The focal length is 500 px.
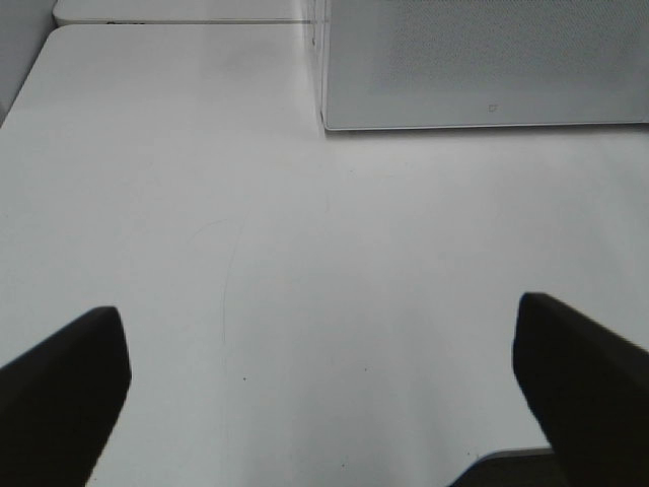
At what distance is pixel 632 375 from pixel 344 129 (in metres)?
0.425

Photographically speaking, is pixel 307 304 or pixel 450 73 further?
pixel 450 73

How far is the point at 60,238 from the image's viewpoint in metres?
0.428

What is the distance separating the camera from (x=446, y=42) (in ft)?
1.406

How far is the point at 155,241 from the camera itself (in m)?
0.426

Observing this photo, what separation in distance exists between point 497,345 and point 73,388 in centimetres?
32.2

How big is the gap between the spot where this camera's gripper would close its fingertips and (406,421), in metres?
0.237

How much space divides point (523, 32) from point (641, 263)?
0.212 metres

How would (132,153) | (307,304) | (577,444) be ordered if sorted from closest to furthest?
(577,444) → (307,304) → (132,153)

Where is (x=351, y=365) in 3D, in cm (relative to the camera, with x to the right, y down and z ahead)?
(2.0, 10.2, 35.4)

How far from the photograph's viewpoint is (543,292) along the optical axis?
1.274 feet

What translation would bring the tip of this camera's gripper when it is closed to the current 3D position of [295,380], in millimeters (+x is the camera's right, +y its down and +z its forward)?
(-19, 79, 226)

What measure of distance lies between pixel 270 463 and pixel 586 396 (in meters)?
0.261

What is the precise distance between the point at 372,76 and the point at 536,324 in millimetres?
372

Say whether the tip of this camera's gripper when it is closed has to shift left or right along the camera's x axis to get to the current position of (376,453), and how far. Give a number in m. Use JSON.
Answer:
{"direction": "right", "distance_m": 0.034}

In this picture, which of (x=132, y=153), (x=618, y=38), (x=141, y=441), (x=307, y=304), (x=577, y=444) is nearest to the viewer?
(x=577, y=444)

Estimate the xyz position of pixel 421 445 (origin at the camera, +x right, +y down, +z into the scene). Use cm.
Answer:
(6.3, 14.2, 32.0)

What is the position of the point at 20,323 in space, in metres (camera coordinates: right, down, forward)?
(-0.225, 0.076, 0.376)

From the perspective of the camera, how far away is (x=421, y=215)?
43.9 centimetres

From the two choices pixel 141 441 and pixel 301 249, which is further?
pixel 301 249

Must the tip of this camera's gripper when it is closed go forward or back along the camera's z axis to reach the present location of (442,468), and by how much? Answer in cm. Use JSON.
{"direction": "forward", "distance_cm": 19.1}

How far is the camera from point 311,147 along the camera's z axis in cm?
50.1

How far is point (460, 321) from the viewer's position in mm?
375

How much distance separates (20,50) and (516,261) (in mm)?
573

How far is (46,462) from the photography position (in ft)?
0.289

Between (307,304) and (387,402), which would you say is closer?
(387,402)

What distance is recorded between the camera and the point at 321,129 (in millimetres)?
518
